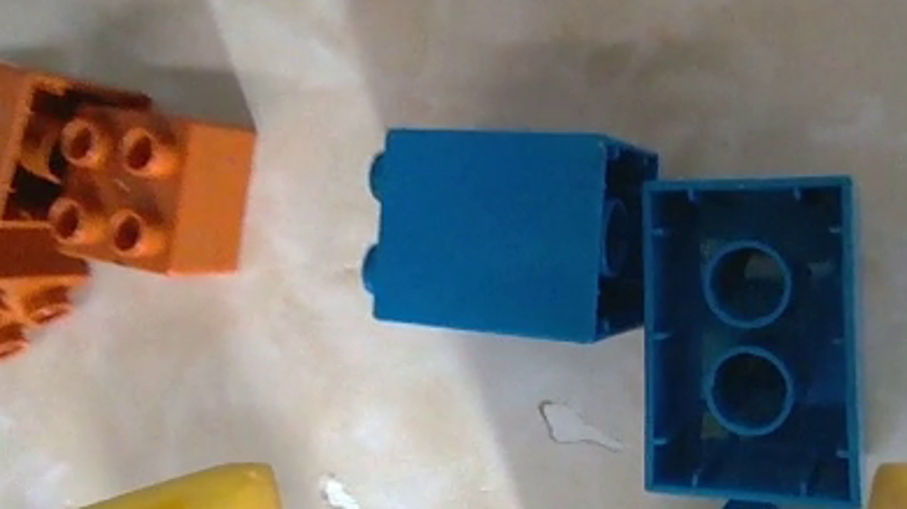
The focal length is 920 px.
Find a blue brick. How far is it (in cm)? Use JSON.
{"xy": [752, 259], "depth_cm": 14.3}
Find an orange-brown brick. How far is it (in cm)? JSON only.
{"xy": [154, 196], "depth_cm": 18.2}
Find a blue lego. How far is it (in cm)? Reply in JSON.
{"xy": [510, 231], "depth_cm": 14.1}
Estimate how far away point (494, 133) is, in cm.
14.4
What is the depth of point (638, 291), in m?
0.154
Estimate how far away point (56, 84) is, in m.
0.186
